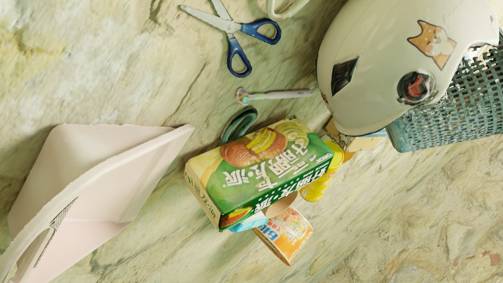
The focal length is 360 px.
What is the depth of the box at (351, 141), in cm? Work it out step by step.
Edge pixels: (325, 125), (386, 138)
True size ≈ 14.9 cm
Size in pixels = √((386 − 325)² + (138 − 125)²) = 62 px
Distance from the camera = focal length × true size / size in pixels = 360 × 14.9 / 62 = 86.5 cm
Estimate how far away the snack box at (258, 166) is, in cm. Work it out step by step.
Edge pixels: (198, 201), (317, 136)
True size ≈ 23.4 cm
Size in pixels = √((317 − 198)² + (201 − 136)²) = 136 px
Distance from the camera = focal length × true size / size in pixels = 360 × 23.4 / 136 = 61.9 cm
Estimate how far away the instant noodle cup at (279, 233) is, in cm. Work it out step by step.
Edge pixels: (253, 227), (290, 265)
True size ≈ 14.3 cm
Size in pixels = √((290 − 253)² + (265 − 227)²) = 53 px
Distance from the camera = focal length × true size / size in pixels = 360 × 14.3 / 53 = 97.1 cm
